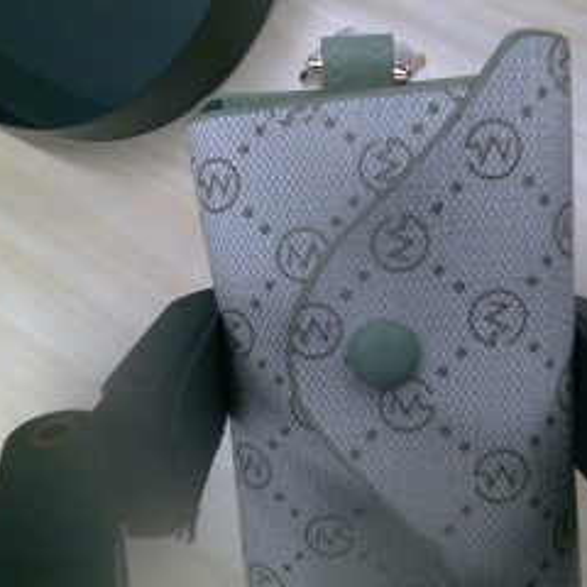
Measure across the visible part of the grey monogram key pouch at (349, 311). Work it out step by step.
Actual span ≈ 5.2 cm
Opposite edges: (224, 314), (571, 308)
Span in the image = √((571 - 224)² + (314 - 308)²) = 347 px
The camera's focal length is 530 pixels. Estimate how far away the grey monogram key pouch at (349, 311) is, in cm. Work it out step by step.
Depth = focal length · actual span / span in the image = 530 · 5.2 / 347 = 7.9 cm
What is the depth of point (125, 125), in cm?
18.1
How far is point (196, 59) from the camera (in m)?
0.166
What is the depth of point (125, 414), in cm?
6.7
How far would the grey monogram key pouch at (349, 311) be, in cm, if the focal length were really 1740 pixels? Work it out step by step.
Depth = focal length · actual span / span in the image = 1740 · 5.2 / 347 = 26.1 cm
